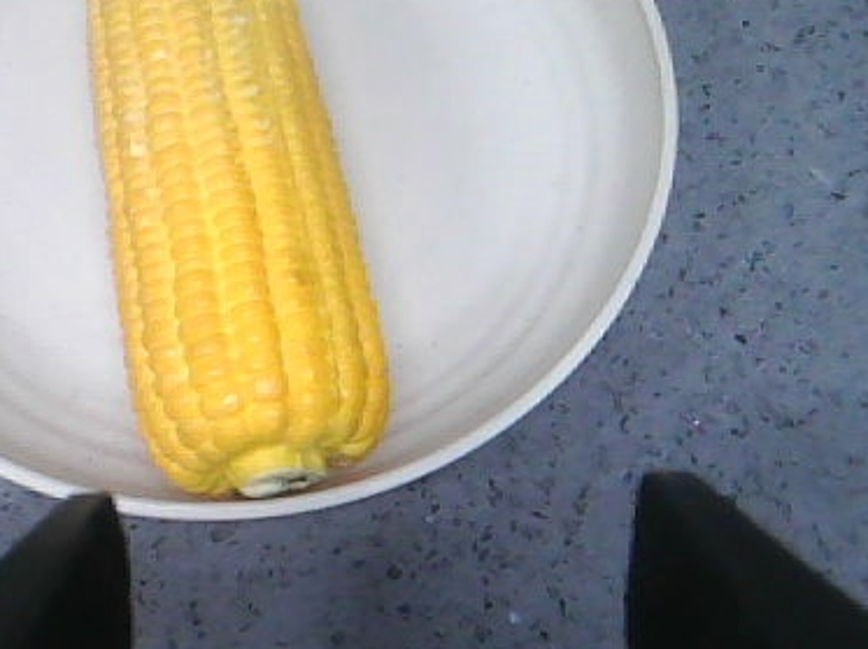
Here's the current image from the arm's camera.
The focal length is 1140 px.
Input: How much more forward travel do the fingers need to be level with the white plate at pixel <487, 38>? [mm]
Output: Roughly 184mm.
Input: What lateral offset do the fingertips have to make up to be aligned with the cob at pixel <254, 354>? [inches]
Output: Something like 0.8in to the left.
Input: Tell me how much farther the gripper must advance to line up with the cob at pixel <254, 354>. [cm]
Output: 8.0cm ahead.
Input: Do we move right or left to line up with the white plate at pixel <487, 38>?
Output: For the white plate at pixel <487, 38>, it's right.
